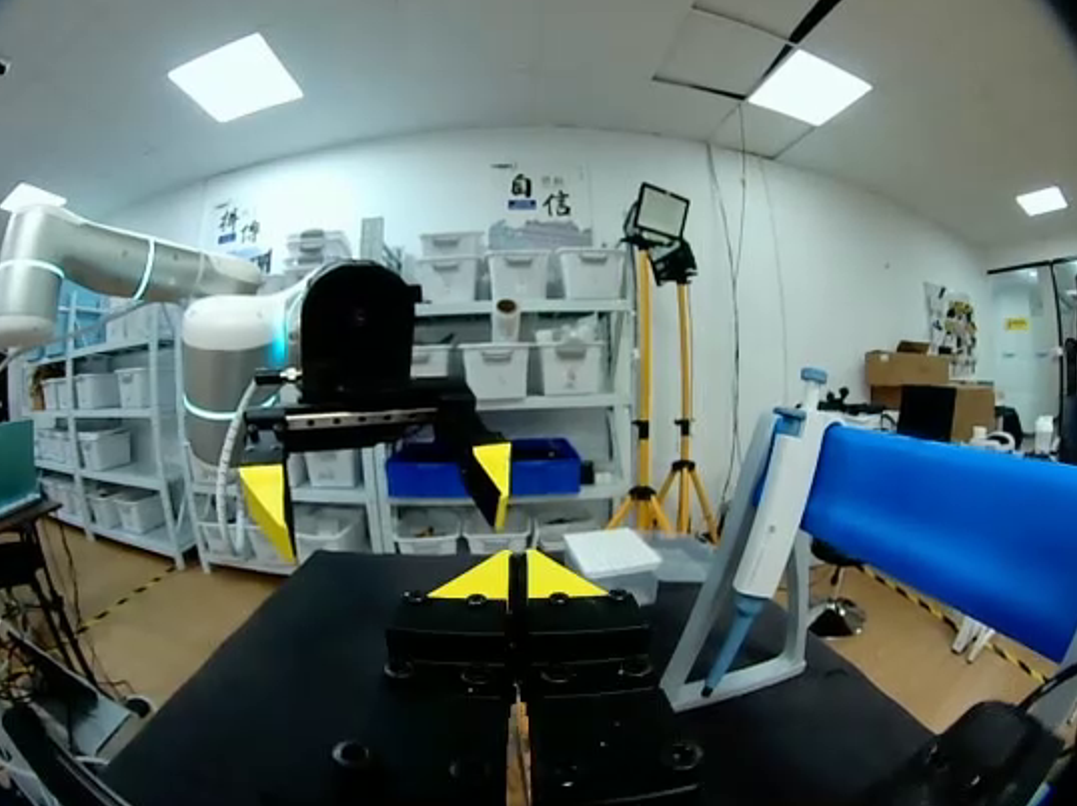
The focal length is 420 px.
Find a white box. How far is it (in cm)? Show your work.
Pixel: (497, 369)
Opposite edges: (465, 371), (527, 371)
Apparent span = 527 − 465 = 62 px
Physical span ≈ 25.6 cm
Depth = focal length × physical span / apparent span = 420 × 25.6 / 62 = 173.4 cm
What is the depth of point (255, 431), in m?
0.18
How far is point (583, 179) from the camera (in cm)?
228.0
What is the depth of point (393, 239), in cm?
225.6
